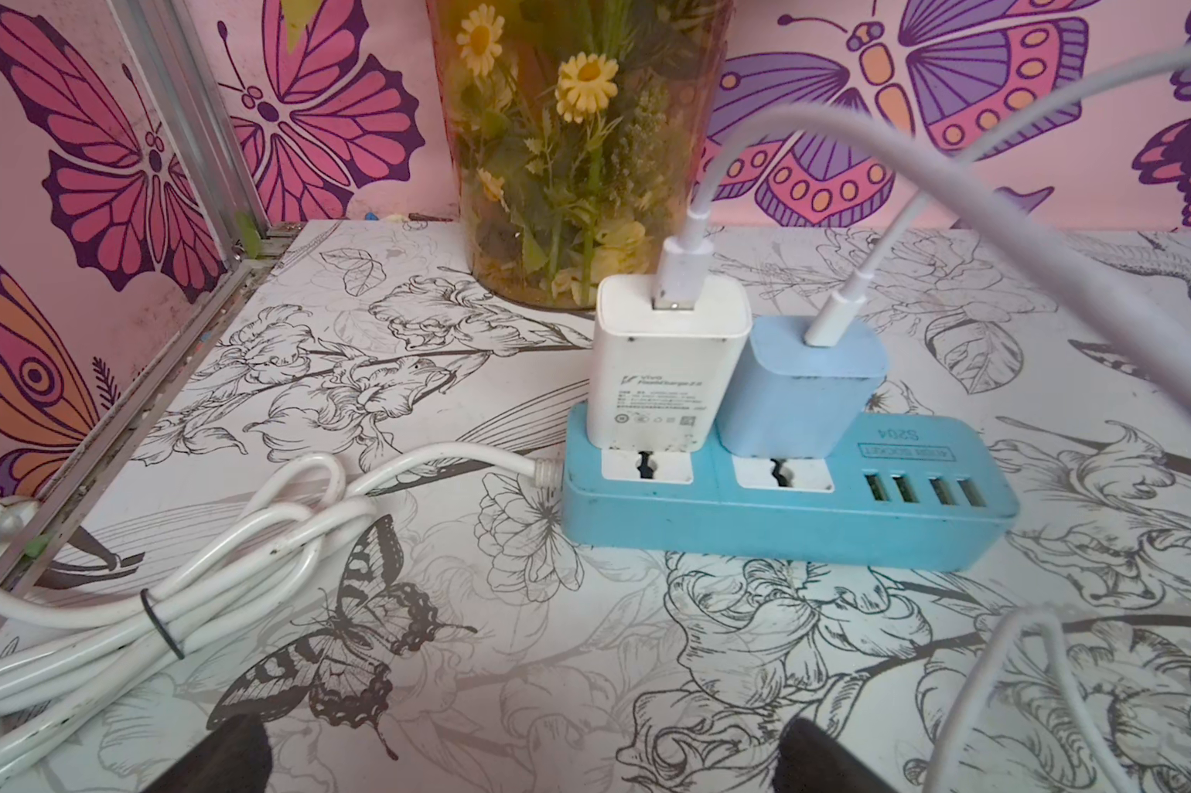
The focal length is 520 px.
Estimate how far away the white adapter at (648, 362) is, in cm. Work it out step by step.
Physical size ≈ 4.6 cm
Endpoints: (592, 357), (733, 370)
Size in pixels = √((733 − 592)² + (370 − 357)²) = 142 px
Depth = focal length × physical size / size in pixels = 520 × 4.6 / 142 = 16.8 cm
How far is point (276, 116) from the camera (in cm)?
39.8
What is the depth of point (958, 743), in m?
0.16
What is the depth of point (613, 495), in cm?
19.3
